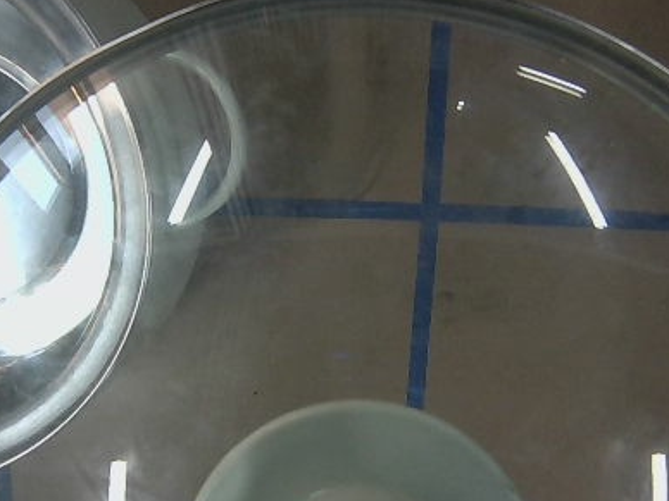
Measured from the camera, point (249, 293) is 0.378 meters away.
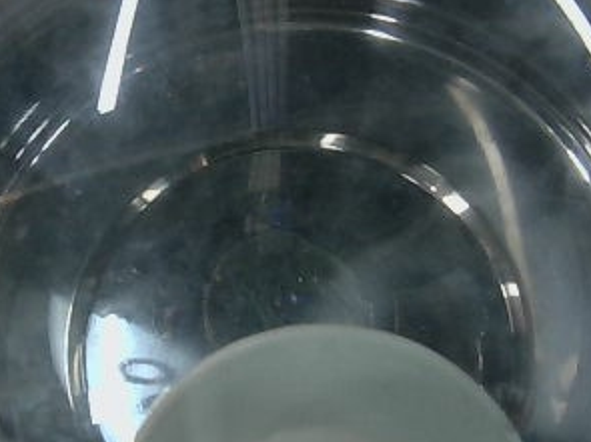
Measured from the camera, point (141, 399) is 0.278 meters away.
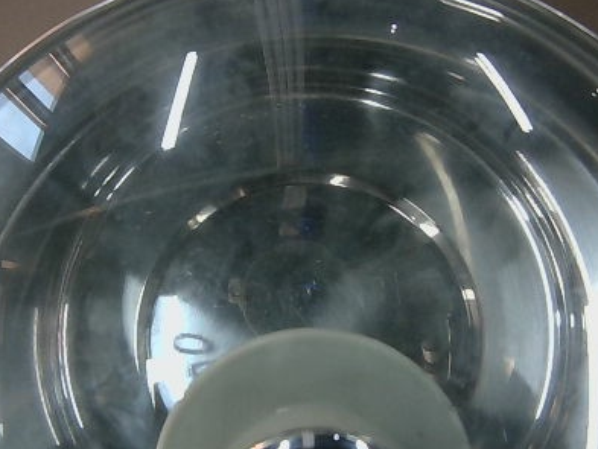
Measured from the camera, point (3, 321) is 0.218 meters away.
